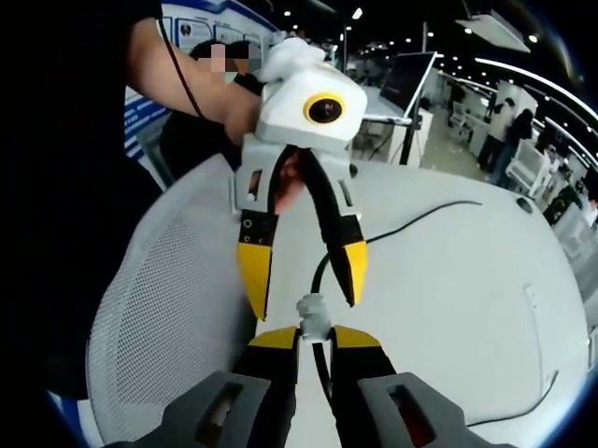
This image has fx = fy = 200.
The point at (270, 67) is how far from the camera? Round it.
Approx. 4 in.
The point at (475, 256) is how far from the camera? Round it.
Approx. 12 in.
The point at (278, 230) is how far from the camera? Round it.
Approx. 14 in.
The point at (148, 298) is how far from the camera? Round it.
Approx. 6 in.
The point at (343, 159) is how far from the camera? Round it.
Approx. 6 in.
